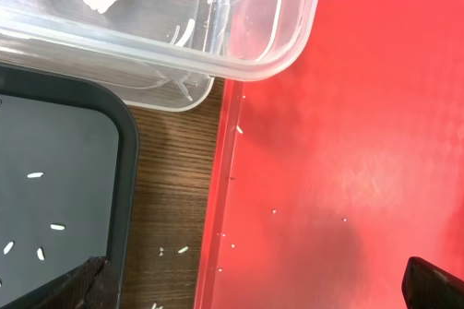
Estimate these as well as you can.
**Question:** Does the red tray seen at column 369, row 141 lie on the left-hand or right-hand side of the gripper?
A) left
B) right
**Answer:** B) right

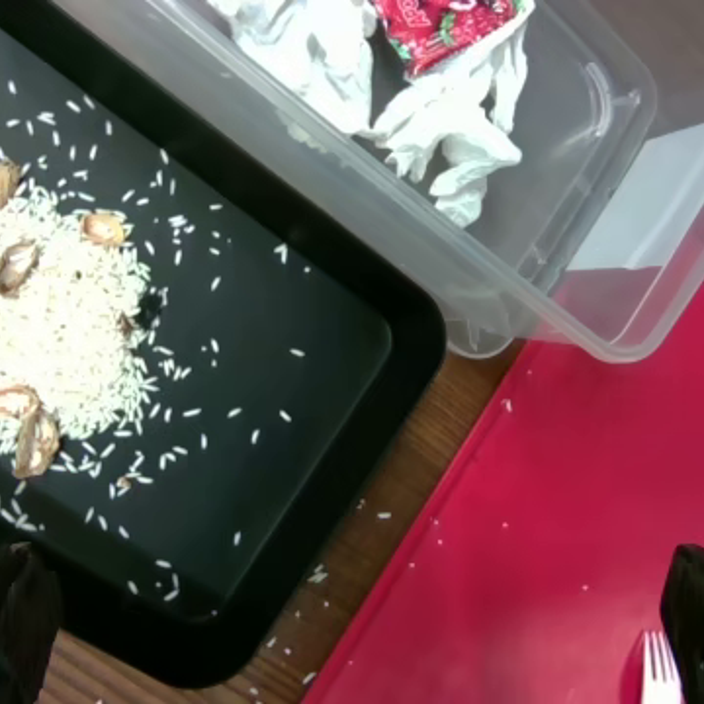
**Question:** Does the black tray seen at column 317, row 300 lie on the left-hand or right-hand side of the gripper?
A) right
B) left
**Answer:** B) left

